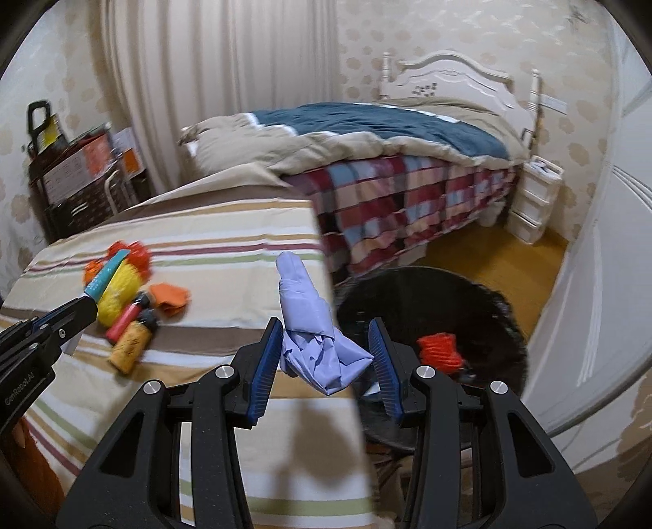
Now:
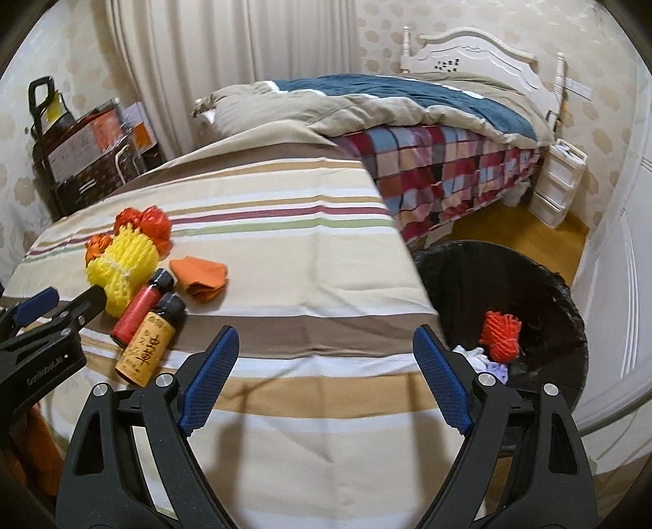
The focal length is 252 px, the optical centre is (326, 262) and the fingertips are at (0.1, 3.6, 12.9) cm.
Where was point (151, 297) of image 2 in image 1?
[134, 311]
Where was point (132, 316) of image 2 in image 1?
[120, 324]
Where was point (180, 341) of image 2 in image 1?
[152, 343]
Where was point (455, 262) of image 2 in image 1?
[392, 286]
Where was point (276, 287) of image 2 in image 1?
[221, 306]
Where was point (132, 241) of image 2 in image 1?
[121, 269]
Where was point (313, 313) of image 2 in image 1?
[243, 326]
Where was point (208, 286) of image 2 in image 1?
[173, 305]
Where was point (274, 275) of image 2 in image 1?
[221, 298]
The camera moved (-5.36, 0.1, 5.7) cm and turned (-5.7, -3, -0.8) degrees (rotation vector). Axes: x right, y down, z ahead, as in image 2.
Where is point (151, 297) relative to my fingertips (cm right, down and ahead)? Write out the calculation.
In image 1: (134, 311)
Lens distortion: too large to triangulate
Depth by eye ≈ 15.1 cm
Right of the camera ≈ -12.8 cm
Down from the camera ≈ 2.6 cm
Offset = (right, down, depth) − fingertips = (-12.8, 2.6, 15.1) − (0.1, 3.6, 12.9) = (-12.9, -1.0, 2.2) cm
Between the fingers? no
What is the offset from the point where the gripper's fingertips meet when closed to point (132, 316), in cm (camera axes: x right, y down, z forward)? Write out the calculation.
In image 1: (120, 324)
Lens distortion: too large to triangulate
Depth by eye ≈ 13.5 cm
Right of the camera ≈ -13.7 cm
Down from the camera ≈ 3.8 cm
Offset = (right, down, depth) − fingertips = (-13.7, 3.8, 13.5) − (0.1, 3.6, 12.9) = (-13.8, 0.2, 0.6) cm
Between the fingers? no
